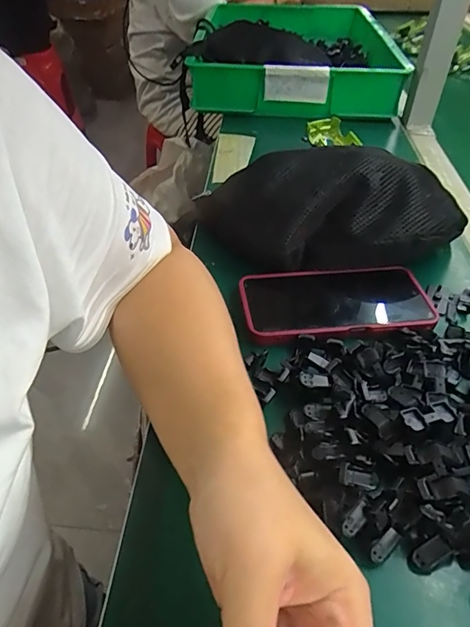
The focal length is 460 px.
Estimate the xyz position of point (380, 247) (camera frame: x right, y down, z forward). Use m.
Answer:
(0.131, -0.060, 0.414)

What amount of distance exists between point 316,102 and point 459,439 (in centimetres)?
61.5

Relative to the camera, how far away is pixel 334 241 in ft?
1.40

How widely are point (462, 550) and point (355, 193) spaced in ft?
0.98

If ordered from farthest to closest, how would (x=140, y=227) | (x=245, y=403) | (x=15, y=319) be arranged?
(x=140, y=227)
(x=245, y=403)
(x=15, y=319)

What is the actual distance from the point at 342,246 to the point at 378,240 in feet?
0.11

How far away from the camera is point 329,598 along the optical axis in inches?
7.20

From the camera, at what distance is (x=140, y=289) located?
332mm

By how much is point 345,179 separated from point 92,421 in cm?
99.6

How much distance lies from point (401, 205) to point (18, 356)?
35.3cm

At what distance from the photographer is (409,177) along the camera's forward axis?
0.44 metres

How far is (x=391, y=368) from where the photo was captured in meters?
0.34

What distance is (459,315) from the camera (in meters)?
0.42

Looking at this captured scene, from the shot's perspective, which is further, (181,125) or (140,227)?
(181,125)

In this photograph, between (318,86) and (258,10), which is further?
(258,10)

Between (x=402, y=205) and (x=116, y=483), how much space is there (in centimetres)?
92.4

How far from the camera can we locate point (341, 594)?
0.18 metres

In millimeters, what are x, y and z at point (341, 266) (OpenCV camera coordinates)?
(102, -45, 439)

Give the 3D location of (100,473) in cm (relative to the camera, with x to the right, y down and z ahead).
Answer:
(-32.4, 38.5, 110.2)

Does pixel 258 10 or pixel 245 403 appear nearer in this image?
pixel 245 403

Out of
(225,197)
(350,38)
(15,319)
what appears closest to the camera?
(15,319)

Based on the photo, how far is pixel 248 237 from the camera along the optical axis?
444 millimetres

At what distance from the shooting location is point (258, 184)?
0.45m
